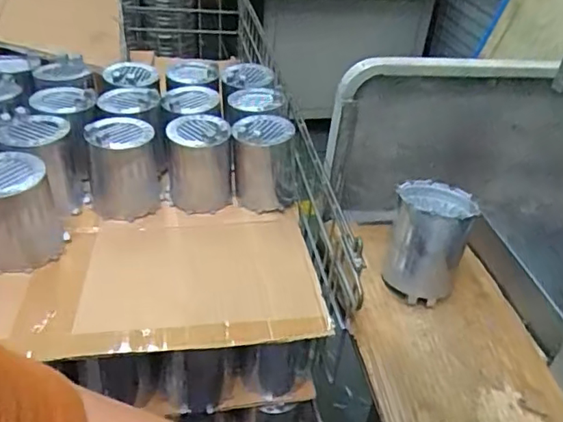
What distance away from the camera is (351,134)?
70.4 cm

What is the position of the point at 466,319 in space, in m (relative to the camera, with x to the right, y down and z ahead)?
(0.220, 0.129, 0.630)

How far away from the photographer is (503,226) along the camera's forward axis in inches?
27.54

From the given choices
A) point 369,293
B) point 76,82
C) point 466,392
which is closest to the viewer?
point 466,392

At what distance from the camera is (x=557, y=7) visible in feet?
5.186

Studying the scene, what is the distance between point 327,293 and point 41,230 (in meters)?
0.340

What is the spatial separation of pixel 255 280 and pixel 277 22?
4.979ft

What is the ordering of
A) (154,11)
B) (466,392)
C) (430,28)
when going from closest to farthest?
(466,392) → (154,11) → (430,28)

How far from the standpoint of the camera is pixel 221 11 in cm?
133.7

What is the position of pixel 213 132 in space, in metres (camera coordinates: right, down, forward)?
(-0.094, -0.109, 0.751)

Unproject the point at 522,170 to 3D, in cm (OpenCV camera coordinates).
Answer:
(37.4, -6.2, 81.5)

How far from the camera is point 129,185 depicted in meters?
0.729

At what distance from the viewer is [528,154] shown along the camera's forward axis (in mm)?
795

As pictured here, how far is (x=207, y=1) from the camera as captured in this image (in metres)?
1.352

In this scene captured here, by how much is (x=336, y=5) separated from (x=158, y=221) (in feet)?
5.243

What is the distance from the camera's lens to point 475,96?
717mm

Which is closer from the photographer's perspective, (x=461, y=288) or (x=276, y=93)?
(x=461, y=288)

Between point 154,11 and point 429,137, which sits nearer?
point 429,137

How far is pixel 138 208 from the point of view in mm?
775

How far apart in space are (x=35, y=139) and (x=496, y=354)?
615 mm

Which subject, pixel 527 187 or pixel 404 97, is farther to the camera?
pixel 527 187

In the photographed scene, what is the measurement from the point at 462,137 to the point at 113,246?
1.677 feet

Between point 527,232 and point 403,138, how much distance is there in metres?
0.211
